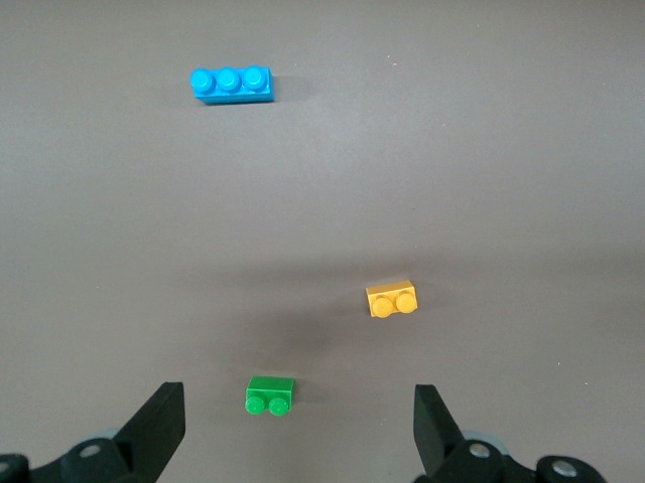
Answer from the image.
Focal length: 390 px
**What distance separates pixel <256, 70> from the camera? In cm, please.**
46.5

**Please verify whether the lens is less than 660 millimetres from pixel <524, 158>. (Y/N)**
Y

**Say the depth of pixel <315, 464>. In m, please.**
0.600

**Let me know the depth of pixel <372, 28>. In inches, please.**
19.6

